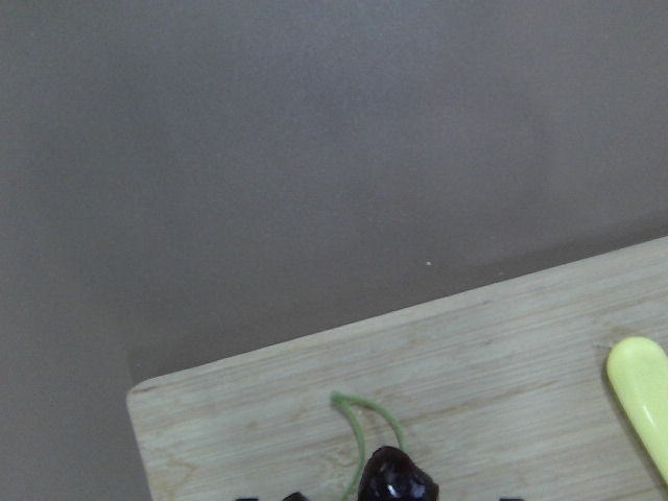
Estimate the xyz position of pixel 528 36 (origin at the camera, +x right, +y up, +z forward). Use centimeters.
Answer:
(8.1, 9.0, 20.3)

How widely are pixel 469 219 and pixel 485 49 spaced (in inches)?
2.84

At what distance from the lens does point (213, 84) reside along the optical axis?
207 mm

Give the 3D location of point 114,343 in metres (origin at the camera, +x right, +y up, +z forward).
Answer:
(-0.094, -0.040, 0.205)

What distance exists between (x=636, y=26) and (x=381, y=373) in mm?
178

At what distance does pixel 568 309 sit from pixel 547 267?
0.023m

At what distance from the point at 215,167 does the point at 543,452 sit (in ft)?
0.563

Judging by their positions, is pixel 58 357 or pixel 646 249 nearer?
pixel 646 249

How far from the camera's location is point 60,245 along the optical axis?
207 millimetres

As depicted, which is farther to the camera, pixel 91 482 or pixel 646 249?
pixel 91 482

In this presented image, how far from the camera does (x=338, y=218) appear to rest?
0.203 meters

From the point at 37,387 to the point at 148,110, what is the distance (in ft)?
0.421

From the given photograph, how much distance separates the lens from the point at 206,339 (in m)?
0.203

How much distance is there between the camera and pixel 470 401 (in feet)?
0.594

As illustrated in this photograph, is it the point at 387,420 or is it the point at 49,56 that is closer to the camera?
the point at 387,420

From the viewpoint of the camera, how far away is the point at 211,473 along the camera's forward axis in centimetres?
18.3

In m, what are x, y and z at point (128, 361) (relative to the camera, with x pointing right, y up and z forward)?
(-0.088, -0.048, 0.205)

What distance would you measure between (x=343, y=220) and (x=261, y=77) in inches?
2.78

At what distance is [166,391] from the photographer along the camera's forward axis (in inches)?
7.29

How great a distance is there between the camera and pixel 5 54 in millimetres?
210

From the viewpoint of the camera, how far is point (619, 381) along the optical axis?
0.570 feet
